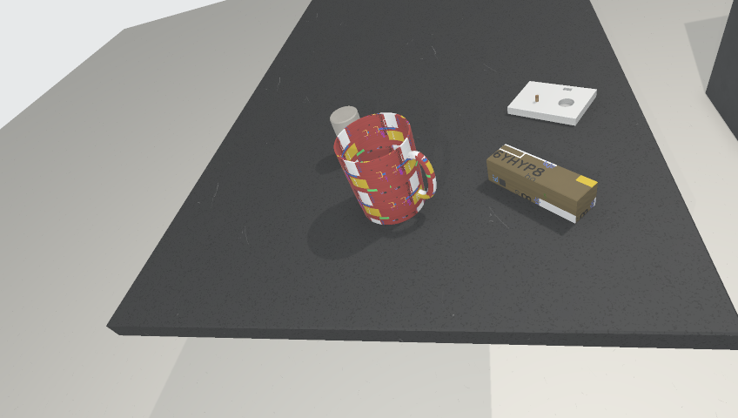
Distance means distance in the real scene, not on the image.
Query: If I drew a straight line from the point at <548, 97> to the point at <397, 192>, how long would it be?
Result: 0.287m.
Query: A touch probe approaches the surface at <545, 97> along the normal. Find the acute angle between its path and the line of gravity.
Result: 0 deg.
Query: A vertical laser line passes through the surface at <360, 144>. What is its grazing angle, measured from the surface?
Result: 1 deg.
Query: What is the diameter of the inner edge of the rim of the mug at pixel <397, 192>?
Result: 0.090m.
